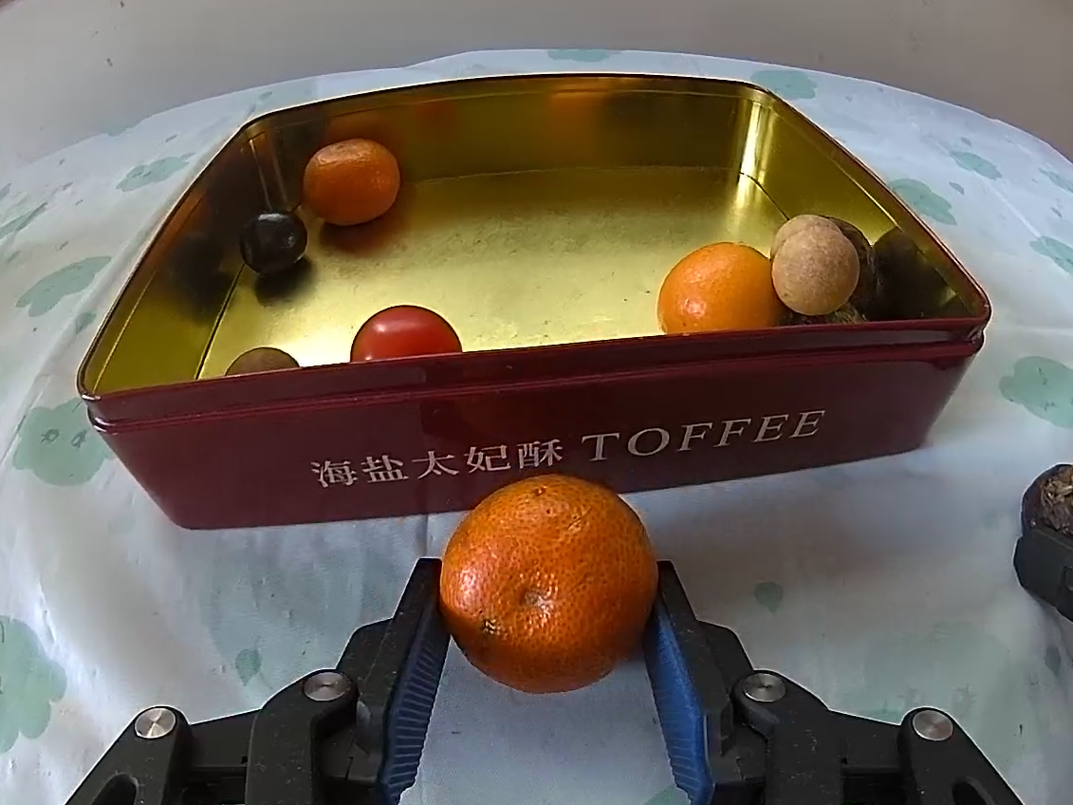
- If one sentence says the dark round fruit at <272, 241> is not left of centre and another says the dark round fruit at <272, 241> is not right of centre, which sentence is correct, the second or the first?
- the second
- Suppose I rotate this shot 90° counterclockwise to make it portrait. Will the orange at <546, 579> sit higher or lower in the frame than the dark round fruit at <272, 241>?
- higher
- If the lens is focused on the orange at <546, 579>, should I tell the photographer to turn the focus farther or nearer to sharpen the dark round fruit at <272, 241>?
- farther
